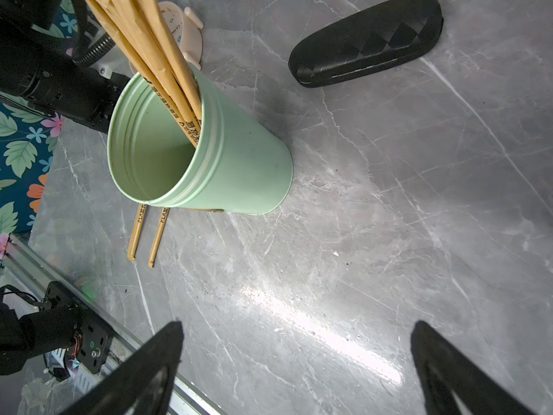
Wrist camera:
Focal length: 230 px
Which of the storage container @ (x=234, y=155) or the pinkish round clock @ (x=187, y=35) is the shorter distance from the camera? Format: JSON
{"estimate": "storage container"}
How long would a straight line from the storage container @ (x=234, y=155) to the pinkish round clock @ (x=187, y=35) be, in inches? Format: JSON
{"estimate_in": 11.0}
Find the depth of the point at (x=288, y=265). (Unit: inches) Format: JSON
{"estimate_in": 11.4}
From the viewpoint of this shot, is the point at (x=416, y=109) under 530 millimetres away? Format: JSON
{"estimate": true}
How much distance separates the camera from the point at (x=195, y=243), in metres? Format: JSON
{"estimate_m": 0.353}
